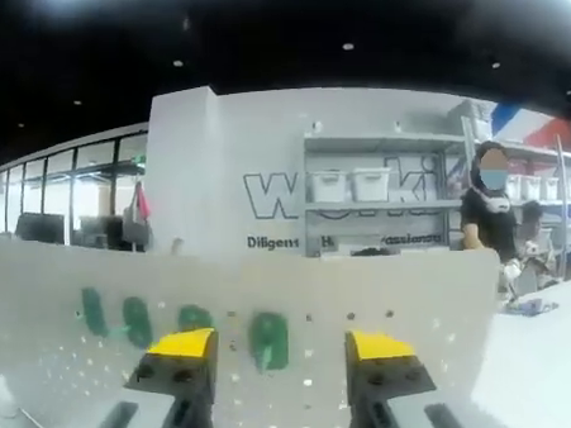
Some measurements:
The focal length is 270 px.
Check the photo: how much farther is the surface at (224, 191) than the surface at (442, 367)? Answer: 2.62 metres
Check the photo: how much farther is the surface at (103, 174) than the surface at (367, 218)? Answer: 0.93 metres
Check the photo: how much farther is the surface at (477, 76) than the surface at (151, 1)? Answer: 0.76 metres
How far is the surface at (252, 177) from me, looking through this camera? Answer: 2.76 metres
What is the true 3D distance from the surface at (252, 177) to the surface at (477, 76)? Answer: 2.85 metres
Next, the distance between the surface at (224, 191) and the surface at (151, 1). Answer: 2.02 metres
